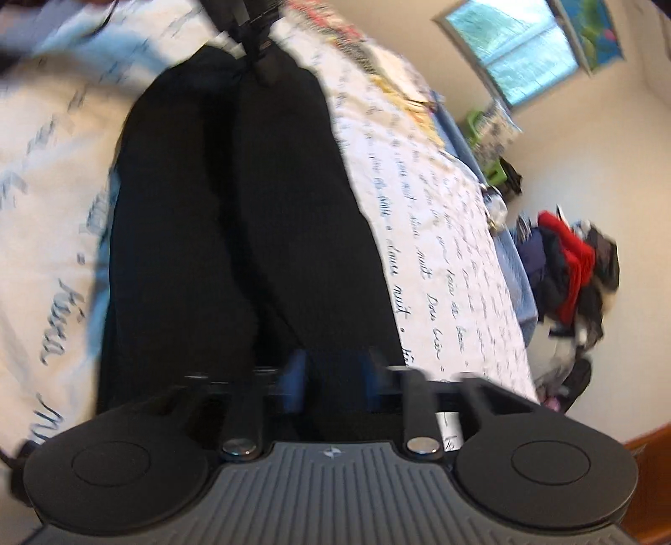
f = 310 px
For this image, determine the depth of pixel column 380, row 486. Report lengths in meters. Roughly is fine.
0.05 meters.

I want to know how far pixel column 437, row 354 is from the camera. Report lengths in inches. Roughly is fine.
Roughly 12 inches.

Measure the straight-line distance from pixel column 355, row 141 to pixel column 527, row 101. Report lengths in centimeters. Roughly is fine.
Estimated: 286 centimeters.

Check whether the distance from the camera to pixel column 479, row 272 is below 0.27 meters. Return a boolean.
false

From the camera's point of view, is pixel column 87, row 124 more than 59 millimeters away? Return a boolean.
true

